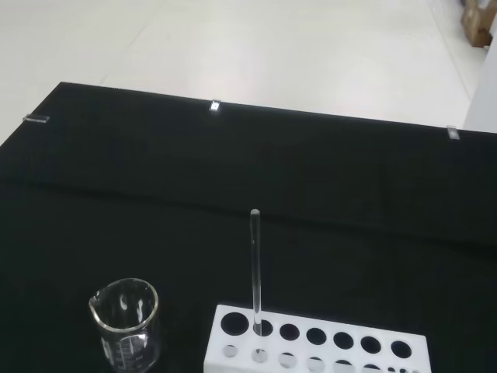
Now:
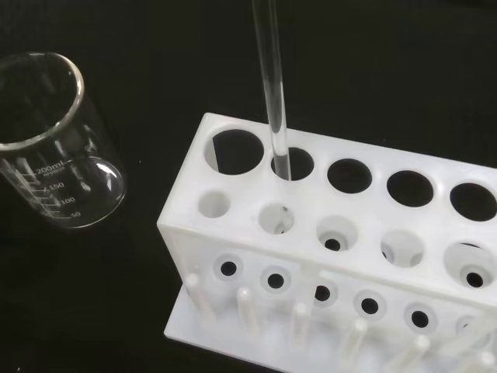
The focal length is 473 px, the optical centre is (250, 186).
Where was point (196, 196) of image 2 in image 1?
[220, 347]
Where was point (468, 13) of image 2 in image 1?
[339, 232]
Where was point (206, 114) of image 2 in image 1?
[218, 305]
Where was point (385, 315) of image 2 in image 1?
out of view
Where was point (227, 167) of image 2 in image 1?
hidden
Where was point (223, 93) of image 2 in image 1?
[209, 285]
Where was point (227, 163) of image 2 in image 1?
hidden
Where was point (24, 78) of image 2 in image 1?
[118, 290]
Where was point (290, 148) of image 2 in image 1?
[261, 320]
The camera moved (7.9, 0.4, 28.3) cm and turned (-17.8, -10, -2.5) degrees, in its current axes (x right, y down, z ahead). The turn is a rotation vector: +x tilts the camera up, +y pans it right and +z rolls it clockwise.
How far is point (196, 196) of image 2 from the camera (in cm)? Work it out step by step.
Same point in image 1: (220, 347)
Lens distortion: small
Corrected for the turn = (220, 347) rotated by (17.8, 10, 2.5) degrees = (299, 195)
Parallax in x = 299 - 196 = 103 px
Pixels from centre = 299 - 250 = 49 px
Depth = (focal length · move right - pixels from centre · move ahead) / parallax = (473 · 7.9 - 49 · 28.3) / 103 = (3736.7 - 1386.7) / 103 = 2350 / 103 = 22.8 cm
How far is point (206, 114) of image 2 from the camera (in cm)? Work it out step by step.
Same point in image 1: (218, 305)
Lens distortion: small
Corrected for the turn = (218, 305) rotated by (17.8, 10, 2.5) degrees = (299, 156)
Parallax in x = 299 - 206 = 93 px
Pixels from centre = 299 - 250 = 49 px
Depth = (focal length · move right - pixels from centre · move ahead) / parallax = (473 · 7.9 - 49 · 28.3) / 93 = (3736.7 - 1386.7) / 93 = 2350 / 93 = 25.3 cm
